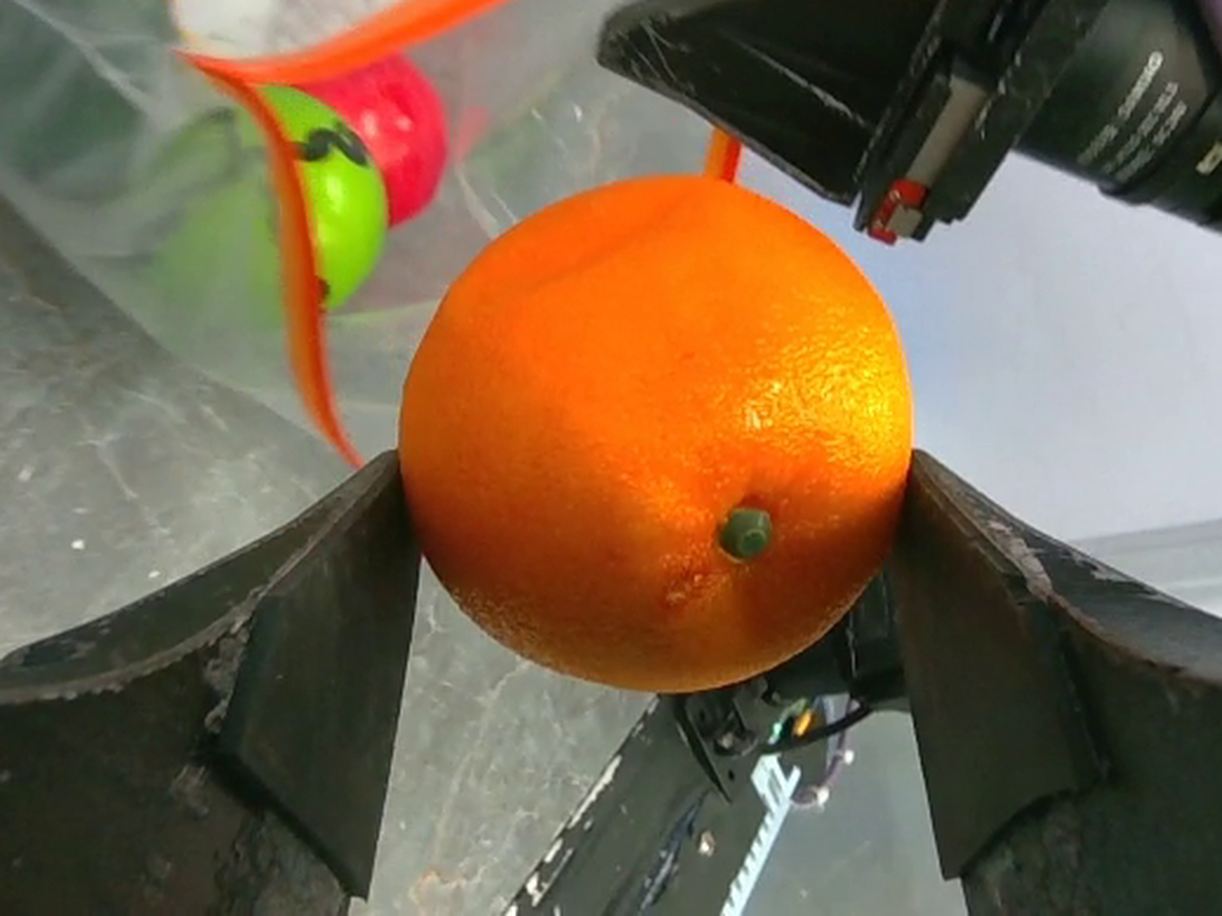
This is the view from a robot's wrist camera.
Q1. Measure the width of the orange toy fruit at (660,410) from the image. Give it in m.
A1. It's about 0.068 m across.

